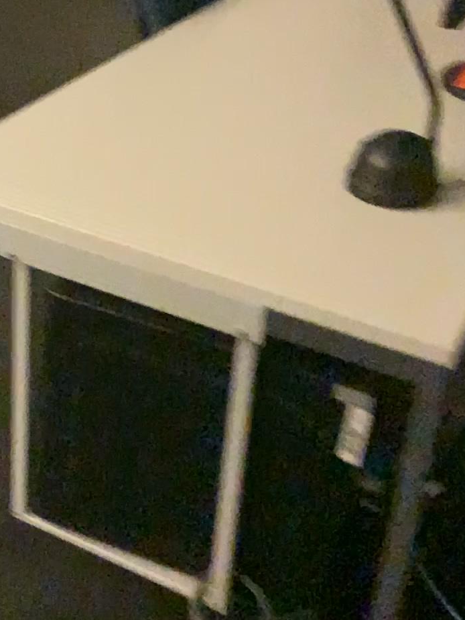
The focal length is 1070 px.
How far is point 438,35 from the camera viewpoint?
7.57 feet

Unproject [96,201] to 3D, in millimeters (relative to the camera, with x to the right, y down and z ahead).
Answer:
(-187, -149, 1465)

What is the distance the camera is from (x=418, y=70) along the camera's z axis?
5.22 feet

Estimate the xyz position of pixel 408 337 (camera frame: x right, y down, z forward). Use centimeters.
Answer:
(20, 3, 127)

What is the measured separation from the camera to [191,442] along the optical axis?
5.06 ft

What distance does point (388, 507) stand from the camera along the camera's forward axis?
160cm

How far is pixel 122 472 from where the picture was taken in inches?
63.4

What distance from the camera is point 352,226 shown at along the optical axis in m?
1.47

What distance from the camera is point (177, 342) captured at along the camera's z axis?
4.82 ft

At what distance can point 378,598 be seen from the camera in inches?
70.8

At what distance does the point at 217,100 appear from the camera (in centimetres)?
181

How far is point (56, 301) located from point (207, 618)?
1.98ft

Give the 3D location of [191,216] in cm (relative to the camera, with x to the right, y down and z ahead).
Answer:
(-5, -13, 146)
